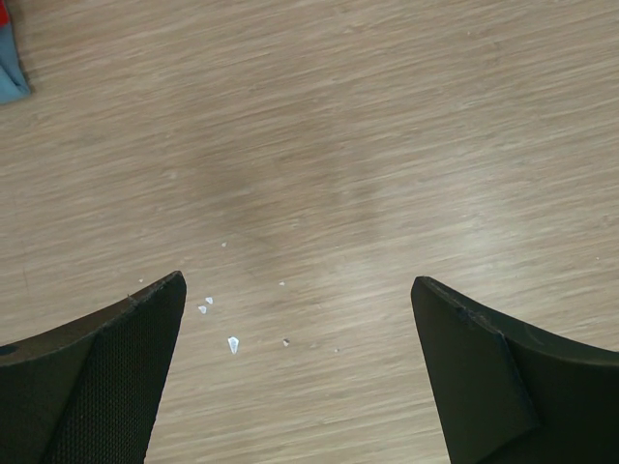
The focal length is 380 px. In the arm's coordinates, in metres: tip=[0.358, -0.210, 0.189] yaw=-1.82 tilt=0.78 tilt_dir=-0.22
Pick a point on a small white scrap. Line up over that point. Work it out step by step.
Small white scrap: pixel (233, 342)
Going straight down, the gripper lands at: (310, 235)
Offset right in the image ≈ -0.068 m
Offset up in the image ≈ -0.097 m
Image right, in the arm's axes = (cos(yaw), sin(yaw)) = (cos(-1.82), sin(-1.82)) = (-0.247, -0.969)
Image up, in the arm's axes = (-sin(yaw), cos(yaw)) = (0.969, -0.247)
Move = offset right × image right + offset up × image up = -0.068 × (-0.247, -0.969) + (-0.097) × (0.969, -0.247) = (-0.077, 0.090) m
Goal = tip + move = (0.358, -0.210) + (-0.077, 0.090) = (0.281, -0.120) m
Length of the move = √((-0.077)² + 0.090²) = 0.118 m
Lined up already (within 0.02 m)? 0.118 ≥ 0.02, so no
